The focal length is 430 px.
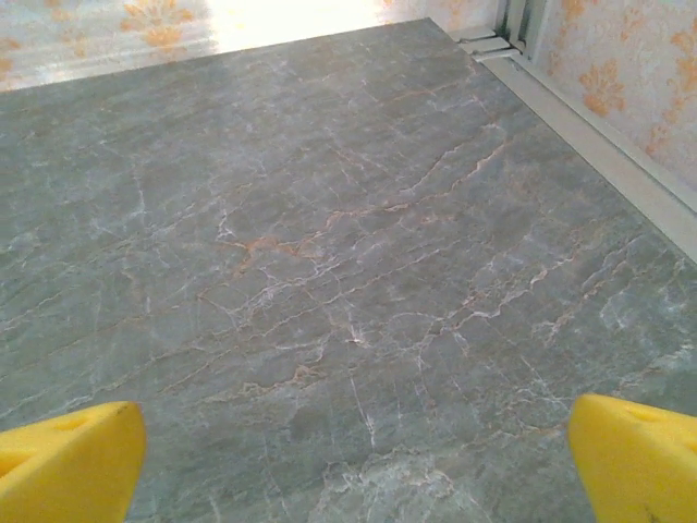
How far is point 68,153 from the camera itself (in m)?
0.305

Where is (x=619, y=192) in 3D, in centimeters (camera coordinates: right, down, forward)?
(16.9, -4.2, 26.8)

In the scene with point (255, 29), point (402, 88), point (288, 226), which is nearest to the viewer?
point (288, 226)

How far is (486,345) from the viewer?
186 millimetres

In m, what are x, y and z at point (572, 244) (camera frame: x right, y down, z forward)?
(0.115, -0.007, 0.221)

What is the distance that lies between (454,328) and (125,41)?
0.382 metres

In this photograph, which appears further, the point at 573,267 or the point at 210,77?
the point at 210,77

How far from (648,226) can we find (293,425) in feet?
0.687

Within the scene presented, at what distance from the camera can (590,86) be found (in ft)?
1.225

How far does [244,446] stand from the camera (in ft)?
0.539

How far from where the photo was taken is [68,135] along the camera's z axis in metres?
0.321

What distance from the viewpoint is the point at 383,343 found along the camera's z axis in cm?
19.0

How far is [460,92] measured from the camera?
1.078 ft

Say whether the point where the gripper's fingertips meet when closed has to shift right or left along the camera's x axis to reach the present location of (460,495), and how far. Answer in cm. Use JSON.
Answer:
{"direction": "right", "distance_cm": 3.7}

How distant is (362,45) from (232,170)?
7.92 inches

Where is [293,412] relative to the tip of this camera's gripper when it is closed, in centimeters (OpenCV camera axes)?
(-2.4, 2.7, 7.8)

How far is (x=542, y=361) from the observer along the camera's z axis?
18.0 cm

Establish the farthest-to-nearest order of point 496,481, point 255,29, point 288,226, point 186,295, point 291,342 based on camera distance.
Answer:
point 255,29
point 288,226
point 186,295
point 291,342
point 496,481

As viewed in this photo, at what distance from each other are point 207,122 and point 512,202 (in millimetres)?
226

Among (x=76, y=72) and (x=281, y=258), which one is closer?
(x=281, y=258)

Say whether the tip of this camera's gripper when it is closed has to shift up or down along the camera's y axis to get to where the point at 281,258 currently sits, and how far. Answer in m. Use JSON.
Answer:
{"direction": "up", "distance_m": 0.035}

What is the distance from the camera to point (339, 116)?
31.5 cm

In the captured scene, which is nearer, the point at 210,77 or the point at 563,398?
the point at 563,398

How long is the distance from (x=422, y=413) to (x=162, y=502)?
0.101m

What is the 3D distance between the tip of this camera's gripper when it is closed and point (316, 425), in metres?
0.082

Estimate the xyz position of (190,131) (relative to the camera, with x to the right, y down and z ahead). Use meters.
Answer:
(-0.121, -0.094, 0.314)

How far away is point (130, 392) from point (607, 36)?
1.383 feet
